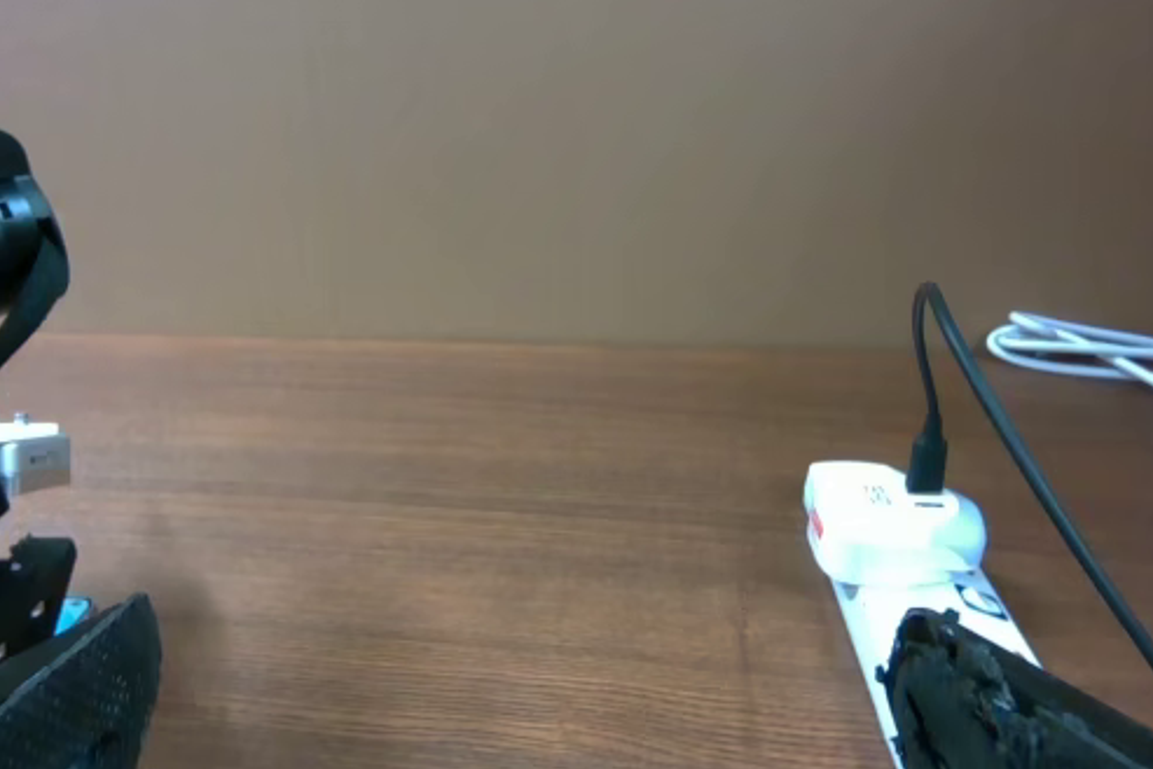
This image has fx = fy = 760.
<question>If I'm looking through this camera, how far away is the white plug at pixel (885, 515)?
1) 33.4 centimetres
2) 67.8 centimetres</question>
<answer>1</answer>
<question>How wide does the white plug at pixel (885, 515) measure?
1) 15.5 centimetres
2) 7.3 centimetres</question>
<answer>2</answer>
